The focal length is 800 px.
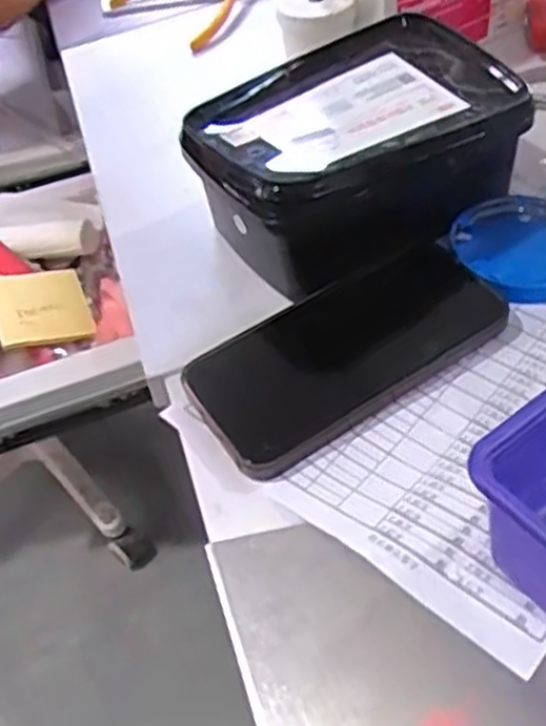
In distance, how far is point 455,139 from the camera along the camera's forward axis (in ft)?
1.386

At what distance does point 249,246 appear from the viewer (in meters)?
0.456

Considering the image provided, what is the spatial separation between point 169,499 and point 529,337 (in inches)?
37.29

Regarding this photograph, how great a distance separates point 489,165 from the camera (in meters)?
0.446

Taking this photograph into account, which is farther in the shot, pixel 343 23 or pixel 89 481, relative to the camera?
pixel 89 481

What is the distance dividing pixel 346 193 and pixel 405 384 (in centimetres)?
10.2

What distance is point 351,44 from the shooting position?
48.9 centimetres

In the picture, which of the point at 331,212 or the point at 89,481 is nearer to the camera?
the point at 331,212

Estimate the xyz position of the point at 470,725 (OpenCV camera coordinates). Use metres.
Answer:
(0.070, 0.127, 0.287)

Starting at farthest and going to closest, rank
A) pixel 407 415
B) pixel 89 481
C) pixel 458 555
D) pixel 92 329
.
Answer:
pixel 89 481 → pixel 92 329 → pixel 407 415 → pixel 458 555

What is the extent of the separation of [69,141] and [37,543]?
76.5 centimetres

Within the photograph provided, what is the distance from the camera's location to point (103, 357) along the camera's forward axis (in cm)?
64.5

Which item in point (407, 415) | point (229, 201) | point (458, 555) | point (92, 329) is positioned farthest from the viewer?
point (92, 329)

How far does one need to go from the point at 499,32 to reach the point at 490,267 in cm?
29.0

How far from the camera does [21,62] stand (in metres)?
1.236

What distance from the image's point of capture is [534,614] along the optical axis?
1.013 ft

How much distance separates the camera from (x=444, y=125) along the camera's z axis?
1.401ft

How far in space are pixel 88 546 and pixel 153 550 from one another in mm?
109

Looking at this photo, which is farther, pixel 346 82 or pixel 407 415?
pixel 346 82

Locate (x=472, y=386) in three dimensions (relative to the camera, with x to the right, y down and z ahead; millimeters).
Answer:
(101, 11, 398)

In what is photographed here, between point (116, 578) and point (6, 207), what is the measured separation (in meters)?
0.724

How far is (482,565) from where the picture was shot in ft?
1.066

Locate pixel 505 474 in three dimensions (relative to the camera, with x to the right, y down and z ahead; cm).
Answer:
(8.5, 4.0, 29.0)
